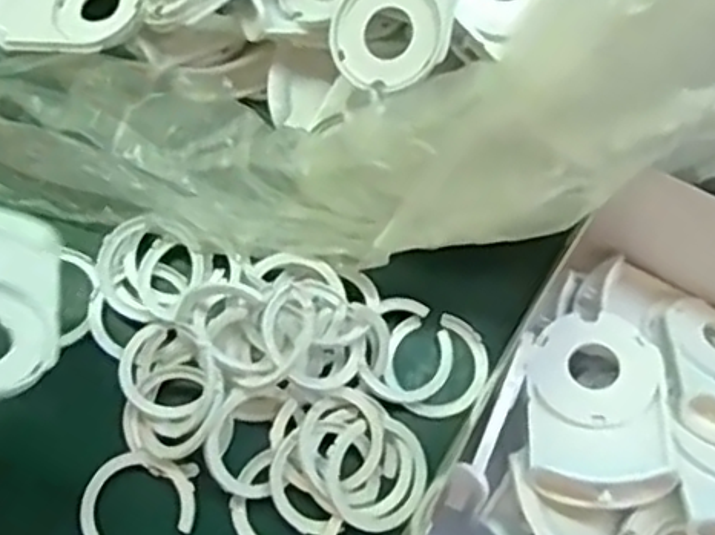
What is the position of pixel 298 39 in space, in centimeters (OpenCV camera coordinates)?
(-2.9, -11.1, 42.8)

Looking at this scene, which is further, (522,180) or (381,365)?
(381,365)

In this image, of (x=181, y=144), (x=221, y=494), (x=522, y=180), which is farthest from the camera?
(x=181, y=144)

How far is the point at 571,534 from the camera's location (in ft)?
1.228

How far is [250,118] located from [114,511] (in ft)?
0.664

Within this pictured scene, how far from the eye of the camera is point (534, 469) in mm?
362

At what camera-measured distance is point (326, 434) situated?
15.78 inches

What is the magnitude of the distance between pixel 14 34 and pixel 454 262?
260 millimetres

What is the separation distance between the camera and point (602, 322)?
397 mm

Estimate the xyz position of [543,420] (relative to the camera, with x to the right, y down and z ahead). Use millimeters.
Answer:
(79, 65, 377)

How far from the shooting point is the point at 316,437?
40.0cm

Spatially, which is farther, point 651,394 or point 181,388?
point 181,388

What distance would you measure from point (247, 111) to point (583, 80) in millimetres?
175

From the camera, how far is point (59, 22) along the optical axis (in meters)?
0.465

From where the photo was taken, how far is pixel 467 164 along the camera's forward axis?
0.370 metres

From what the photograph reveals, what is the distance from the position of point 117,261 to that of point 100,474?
0.341 ft

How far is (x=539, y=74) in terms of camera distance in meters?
0.366

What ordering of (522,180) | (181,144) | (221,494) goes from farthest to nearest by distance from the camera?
(181,144) → (221,494) → (522,180)

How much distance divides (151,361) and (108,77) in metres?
0.148

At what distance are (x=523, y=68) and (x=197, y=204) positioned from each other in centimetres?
17.2

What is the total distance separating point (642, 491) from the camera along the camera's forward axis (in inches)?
14.16

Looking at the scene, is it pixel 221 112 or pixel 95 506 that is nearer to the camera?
pixel 95 506

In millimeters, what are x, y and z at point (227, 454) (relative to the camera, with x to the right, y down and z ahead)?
(-60, 87, 406)
